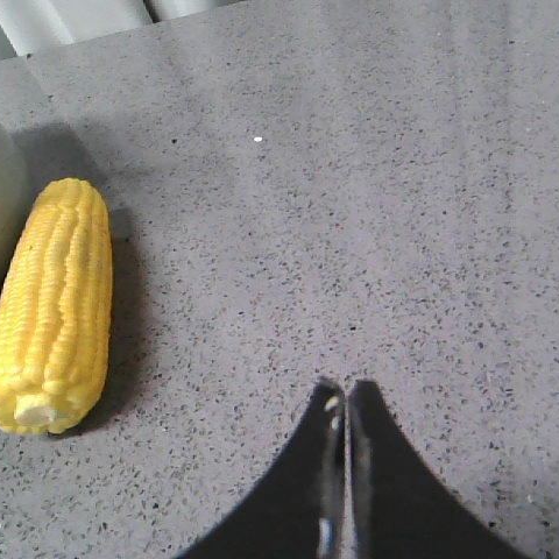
The width across the corn works out to 1.9 in.
